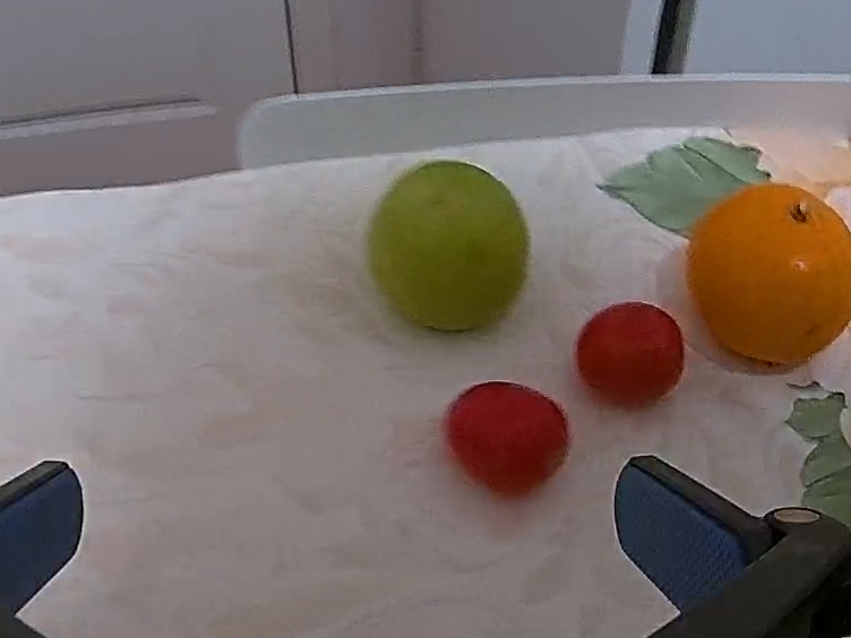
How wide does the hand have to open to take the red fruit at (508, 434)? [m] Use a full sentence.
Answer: The true width of the red fruit at (508, 434) is 0.035 meters.
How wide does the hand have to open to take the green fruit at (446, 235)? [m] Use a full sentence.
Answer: The true width of the green fruit at (446, 235) is 0.049 meters.
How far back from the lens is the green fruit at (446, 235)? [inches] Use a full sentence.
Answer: In camera coordinates, the green fruit at (446, 235) has a depth of 9.7 inches.
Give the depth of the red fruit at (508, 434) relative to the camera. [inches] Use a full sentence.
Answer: From the lens, the red fruit at (508, 434) is about 8.6 inches away.
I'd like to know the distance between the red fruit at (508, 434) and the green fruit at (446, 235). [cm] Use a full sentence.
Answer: The segment joining the red fruit at (508, 434) and the green fruit at (446, 235) has a length of 6.2 centimeters.
